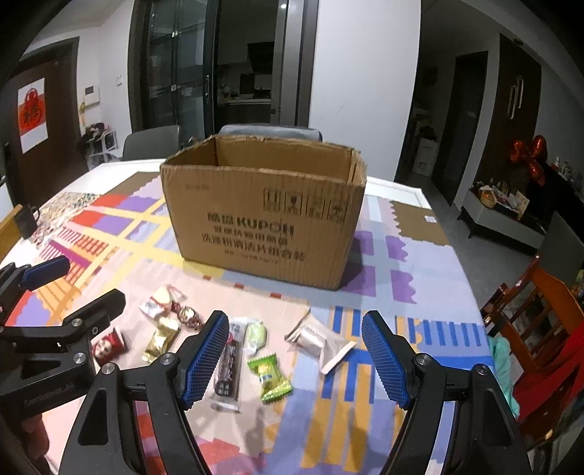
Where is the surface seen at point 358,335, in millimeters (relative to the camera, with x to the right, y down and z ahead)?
(74, 97, 242)

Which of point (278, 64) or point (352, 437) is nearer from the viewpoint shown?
point (352, 437)

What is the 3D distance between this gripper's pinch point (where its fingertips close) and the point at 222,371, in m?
0.12

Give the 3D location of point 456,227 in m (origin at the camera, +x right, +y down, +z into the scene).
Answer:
(1.672, -0.255, 1.890)

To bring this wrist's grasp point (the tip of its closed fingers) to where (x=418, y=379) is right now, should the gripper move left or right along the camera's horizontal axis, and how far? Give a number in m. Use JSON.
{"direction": "right", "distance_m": 0.046}

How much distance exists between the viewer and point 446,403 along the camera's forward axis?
166mm

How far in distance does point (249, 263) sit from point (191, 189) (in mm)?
117

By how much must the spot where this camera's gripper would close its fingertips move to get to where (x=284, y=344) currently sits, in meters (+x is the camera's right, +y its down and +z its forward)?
(-0.013, 0.064, 0.102)

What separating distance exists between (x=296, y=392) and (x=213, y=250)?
0.657 feet

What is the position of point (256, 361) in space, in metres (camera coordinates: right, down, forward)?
(-0.038, 0.109, 0.202)

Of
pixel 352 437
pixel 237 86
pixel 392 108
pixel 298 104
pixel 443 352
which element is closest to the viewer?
pixel 352 437

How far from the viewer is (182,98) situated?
1300mm

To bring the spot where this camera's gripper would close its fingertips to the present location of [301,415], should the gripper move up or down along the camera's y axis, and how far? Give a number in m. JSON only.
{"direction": "down", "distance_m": 0.118}

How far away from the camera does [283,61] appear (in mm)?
1123

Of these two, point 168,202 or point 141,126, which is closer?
point 168,202

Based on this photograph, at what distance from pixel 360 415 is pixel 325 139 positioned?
1.38 metres

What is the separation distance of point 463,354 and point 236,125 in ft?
2.79

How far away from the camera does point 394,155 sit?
1214 millimetres

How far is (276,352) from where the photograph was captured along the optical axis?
22.3 cm

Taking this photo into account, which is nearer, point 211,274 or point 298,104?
point 211,274

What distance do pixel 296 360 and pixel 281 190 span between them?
0.17 meters

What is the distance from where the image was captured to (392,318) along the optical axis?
0.856 ft

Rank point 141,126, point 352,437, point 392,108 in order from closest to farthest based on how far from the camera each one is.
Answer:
point 352,437 → point 392,108 → point 141,126

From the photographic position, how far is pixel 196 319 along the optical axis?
23.1 cm

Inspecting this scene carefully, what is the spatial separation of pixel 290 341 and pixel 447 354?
200mm

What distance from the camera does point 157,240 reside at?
0.35 metres

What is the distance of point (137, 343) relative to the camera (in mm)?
205
